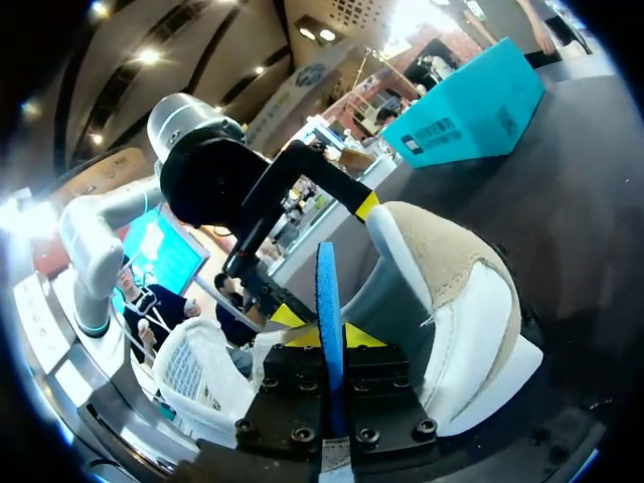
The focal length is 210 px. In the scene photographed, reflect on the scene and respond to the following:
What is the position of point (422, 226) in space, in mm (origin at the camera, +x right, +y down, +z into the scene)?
(34, -8, 80)

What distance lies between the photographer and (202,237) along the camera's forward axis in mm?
3911

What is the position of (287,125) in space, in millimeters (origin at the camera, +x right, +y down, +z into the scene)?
(-1489, -3684, 5507)

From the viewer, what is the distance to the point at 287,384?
6.5cm

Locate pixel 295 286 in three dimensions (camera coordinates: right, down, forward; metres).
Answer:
(-0.132, 0.124, 0.663)

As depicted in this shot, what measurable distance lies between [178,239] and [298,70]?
6427mm

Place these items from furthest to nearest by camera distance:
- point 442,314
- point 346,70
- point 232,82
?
point 346,70 > point 232,82 > point 442,314

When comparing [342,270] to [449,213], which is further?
[342,270]

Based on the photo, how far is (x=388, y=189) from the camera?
616 mm

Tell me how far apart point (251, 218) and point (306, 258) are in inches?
45.31

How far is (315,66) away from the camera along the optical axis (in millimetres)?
4658

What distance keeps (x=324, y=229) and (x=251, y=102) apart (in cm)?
622.6

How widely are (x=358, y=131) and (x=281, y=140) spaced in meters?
2.353

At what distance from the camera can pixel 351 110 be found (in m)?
5.492

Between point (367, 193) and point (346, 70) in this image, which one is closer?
point (367, 193)

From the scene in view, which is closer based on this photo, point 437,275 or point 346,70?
point 437,275

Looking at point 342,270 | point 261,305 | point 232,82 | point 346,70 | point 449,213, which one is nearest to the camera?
point 261,305

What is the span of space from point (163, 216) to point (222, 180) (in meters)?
1.479

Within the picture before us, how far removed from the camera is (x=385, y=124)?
2.243m

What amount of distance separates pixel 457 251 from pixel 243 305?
229.2 centimetres

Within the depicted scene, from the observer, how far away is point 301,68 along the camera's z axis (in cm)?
468.9

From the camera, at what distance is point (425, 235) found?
0.254 ft

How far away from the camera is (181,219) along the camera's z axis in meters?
0.117
